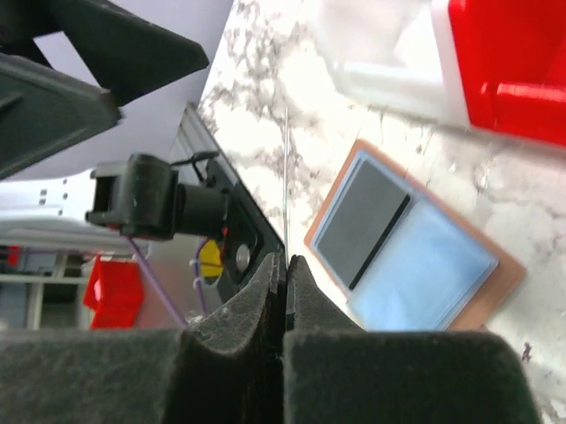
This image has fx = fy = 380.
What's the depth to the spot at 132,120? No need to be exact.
677 mm.
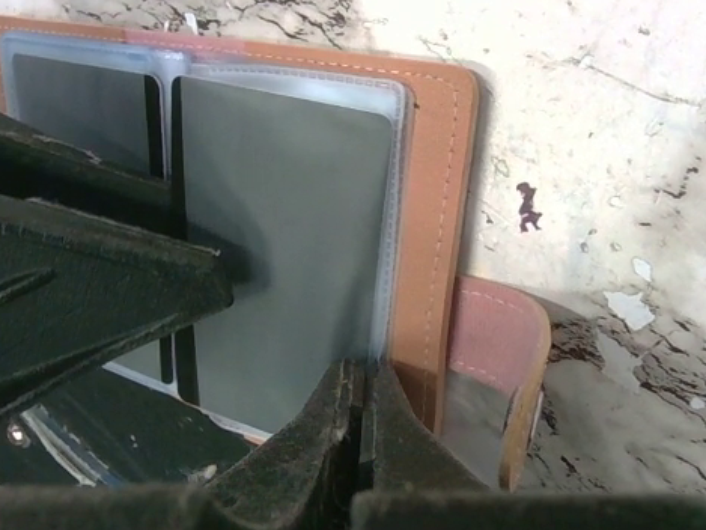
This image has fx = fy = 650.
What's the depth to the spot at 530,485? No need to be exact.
137 mm.
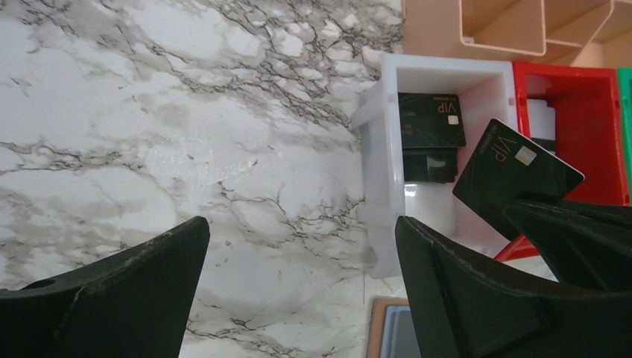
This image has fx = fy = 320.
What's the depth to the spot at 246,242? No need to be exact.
286 mm.
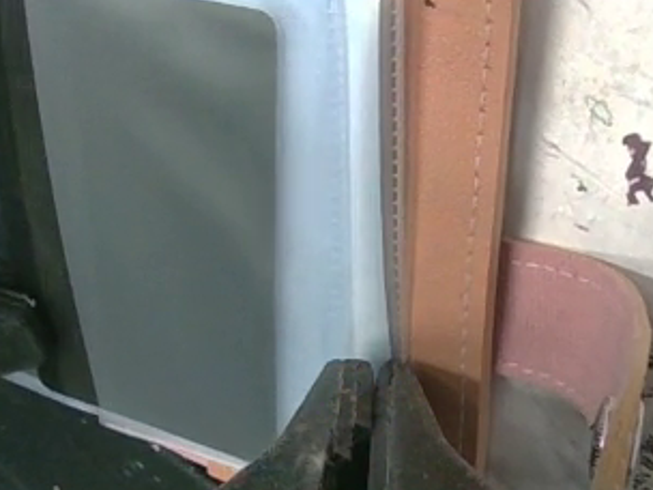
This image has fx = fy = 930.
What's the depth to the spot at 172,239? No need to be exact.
159 mm.
